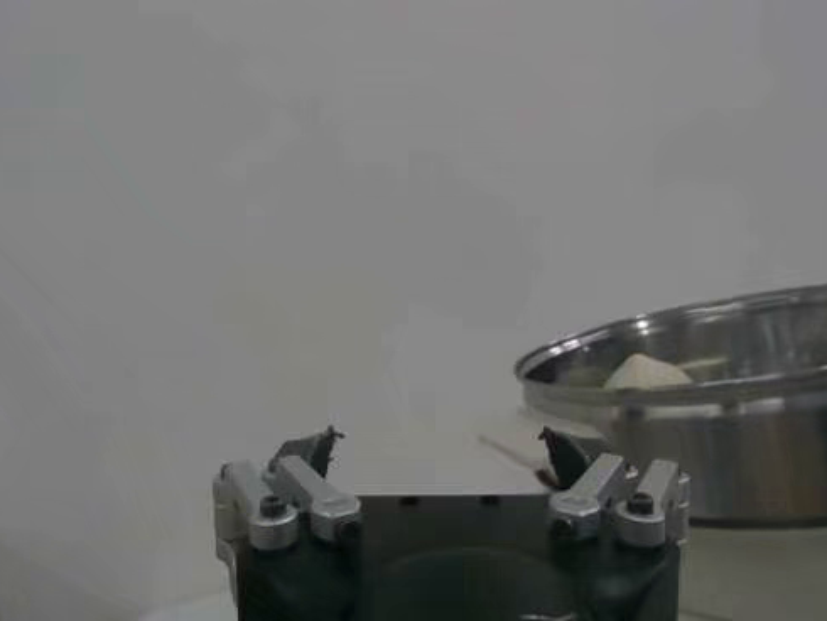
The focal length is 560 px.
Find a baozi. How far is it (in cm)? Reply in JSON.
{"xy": [647, 370], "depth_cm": 42.9}
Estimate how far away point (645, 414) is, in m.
0.280
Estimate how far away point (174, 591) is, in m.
0.688
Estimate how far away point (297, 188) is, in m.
0.655
